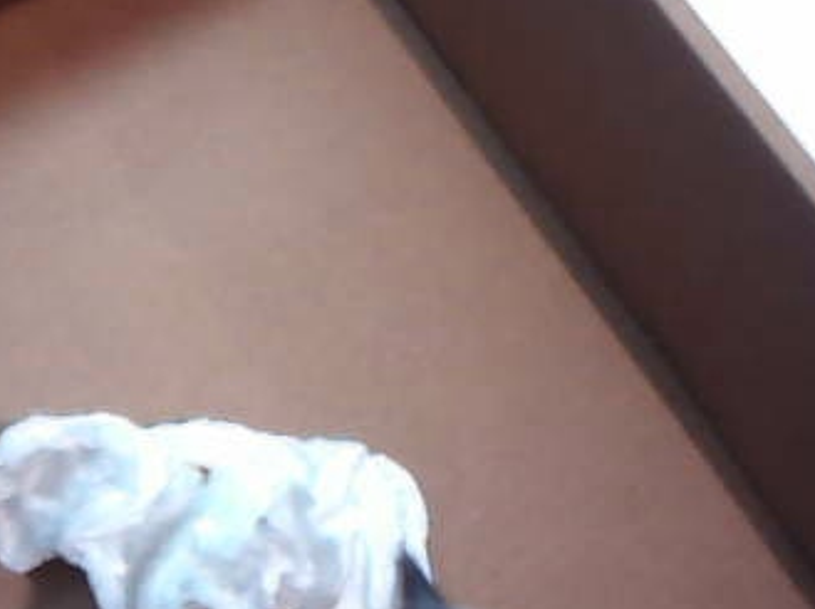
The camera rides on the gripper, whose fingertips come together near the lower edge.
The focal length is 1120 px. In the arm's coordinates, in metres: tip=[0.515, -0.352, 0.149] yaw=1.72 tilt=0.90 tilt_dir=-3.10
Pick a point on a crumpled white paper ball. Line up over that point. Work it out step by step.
Crumpled white paper ball: at (184, 526)
Going straight down, the gripper lands at: (131, 605)
Gap right in the image ≈ 0.007 m
Gap up in the image ≈ 0.010 m
Image right, in the arm's axes = (cos(yaw), sin(yaw)) = (cos(1.72), sin(1.72)) = (-0.149, 0.989)
Image up, in the arm's axes = (-sin(yaw), cos(yaw)) = (-0.989, -0.149)
Move = gap right · image right + gap up · image up = 0.007 · (-0.149, 0.989) + 0.010 · (-0.989, -0.149) = (-0.011, 0.005) m
Goal = tip + move = (0.515, -0.352) + (-0.011, 0.005) = (0.504, -0.347) m
Distance to move = √((-0.011)² + 0.005²) = 0.012 m
Lined up to begin with (within 0.02 m)? 0.012 < 0.02, so yes
